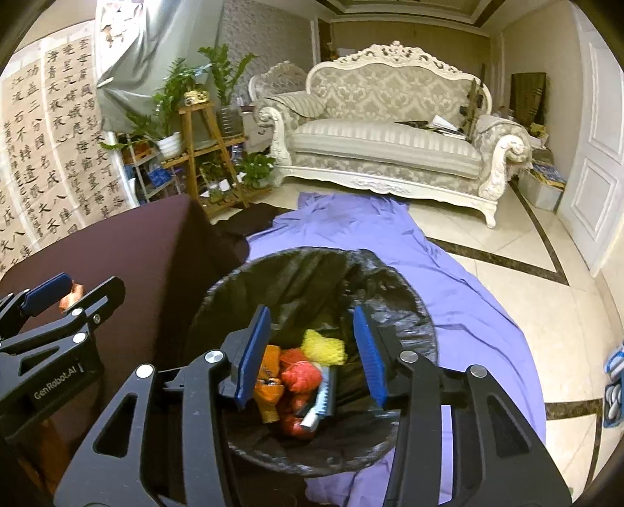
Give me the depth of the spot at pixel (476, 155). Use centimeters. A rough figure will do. 107 centimeters
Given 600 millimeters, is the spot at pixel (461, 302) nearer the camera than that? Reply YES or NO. NO
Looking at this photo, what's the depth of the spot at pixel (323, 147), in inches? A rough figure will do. 57 inches
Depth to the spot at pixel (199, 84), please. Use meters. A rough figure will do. 1.05 meters
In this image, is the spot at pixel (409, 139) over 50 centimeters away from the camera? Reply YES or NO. YES
